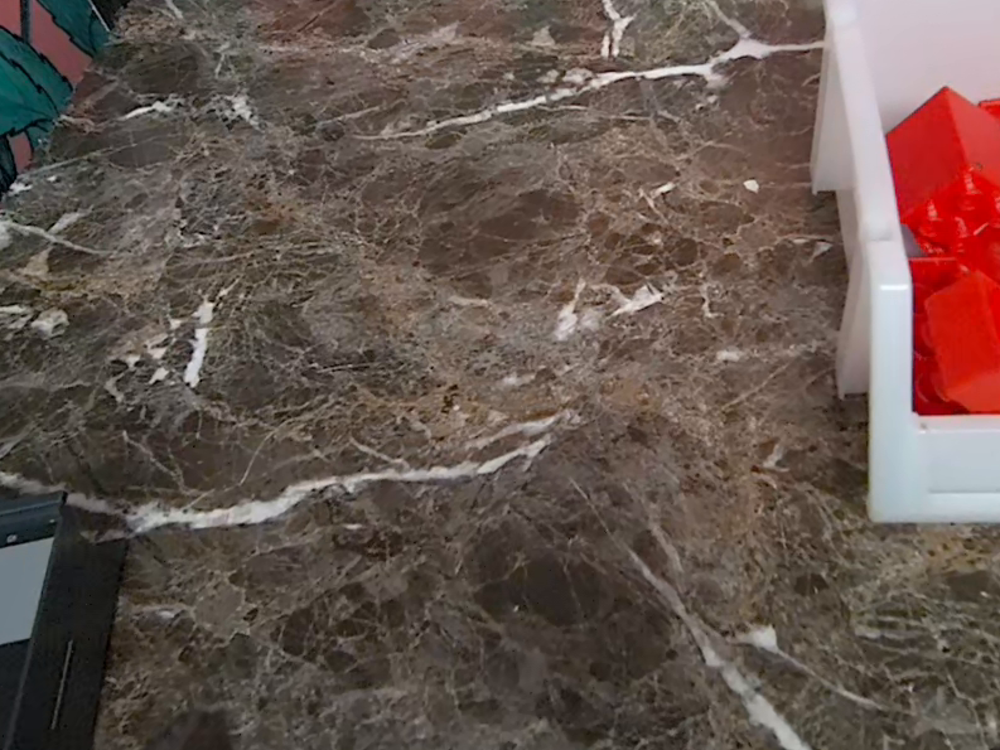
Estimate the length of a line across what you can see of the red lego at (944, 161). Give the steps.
Actual size: about 4.6 cm
Edge pixels: (918, 110), (979, 231)
Size in pixels = sqrt((979 - 918)^2 + (231 - 110)^2) = 136 px
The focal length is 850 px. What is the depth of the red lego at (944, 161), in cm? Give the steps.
Distance from the camera = focal length * actual size / size in pixels = 850 * 4.6 / 136 = 28.7 cm
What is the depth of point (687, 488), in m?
0.28
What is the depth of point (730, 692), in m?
0.24
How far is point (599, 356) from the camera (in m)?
0.32
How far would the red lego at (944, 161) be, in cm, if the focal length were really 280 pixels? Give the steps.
Distance from the camera = focal length * actual size / size in pixels = 280 * 4.6 / 136 = 9.5 cm
